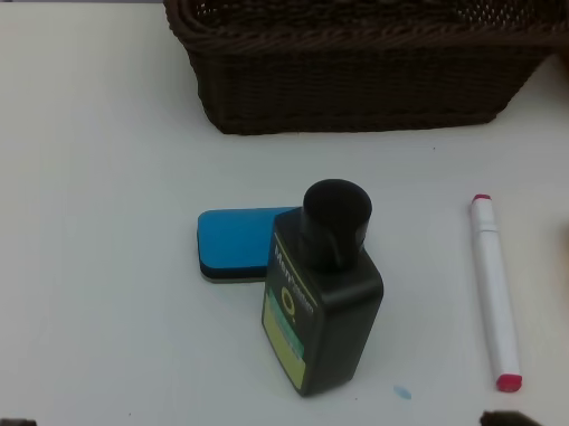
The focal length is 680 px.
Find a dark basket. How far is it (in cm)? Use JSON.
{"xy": [330, 66], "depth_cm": 46.3}
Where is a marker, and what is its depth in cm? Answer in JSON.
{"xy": [496, 310], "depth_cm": 42.8}
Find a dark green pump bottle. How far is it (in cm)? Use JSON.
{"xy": [323, 284], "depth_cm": 32.4}
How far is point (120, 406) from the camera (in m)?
0.391
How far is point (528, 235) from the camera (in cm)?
48.6
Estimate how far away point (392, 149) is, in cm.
52.8
